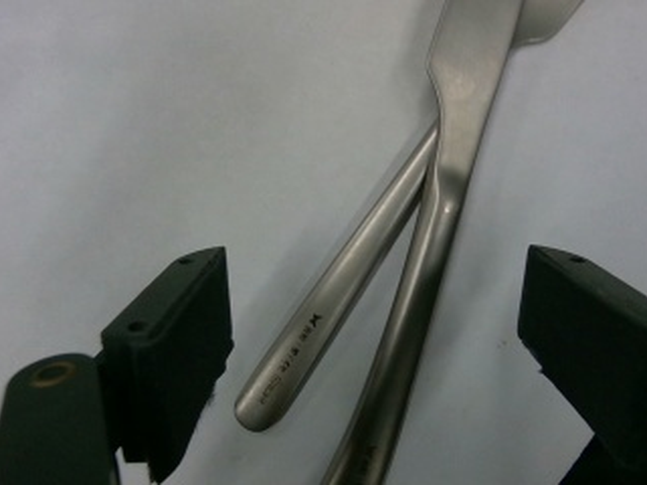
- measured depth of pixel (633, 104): 12.1 cm
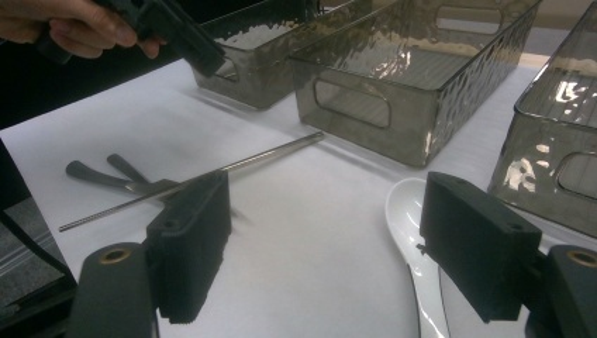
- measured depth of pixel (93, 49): 26.5 cm
